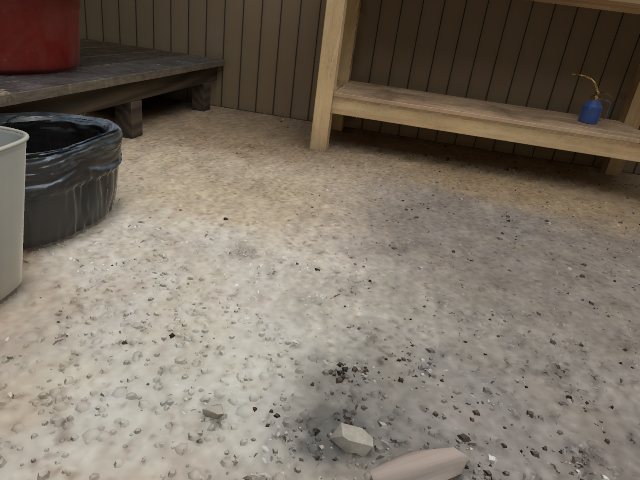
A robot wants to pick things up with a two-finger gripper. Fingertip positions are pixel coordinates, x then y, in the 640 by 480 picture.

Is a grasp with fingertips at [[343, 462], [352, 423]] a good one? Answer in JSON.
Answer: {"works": true}

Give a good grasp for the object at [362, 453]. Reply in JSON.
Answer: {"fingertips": [[338, 462], [359, 422]]}

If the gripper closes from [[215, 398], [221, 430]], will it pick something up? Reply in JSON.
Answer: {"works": true}

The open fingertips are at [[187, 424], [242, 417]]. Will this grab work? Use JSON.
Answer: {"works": false, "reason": "slips"}

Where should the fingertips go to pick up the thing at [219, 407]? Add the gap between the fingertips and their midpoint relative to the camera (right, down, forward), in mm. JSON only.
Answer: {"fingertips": [[208, 405], [226, 424]], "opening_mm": 44, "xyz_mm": [-144, 243, 685]}

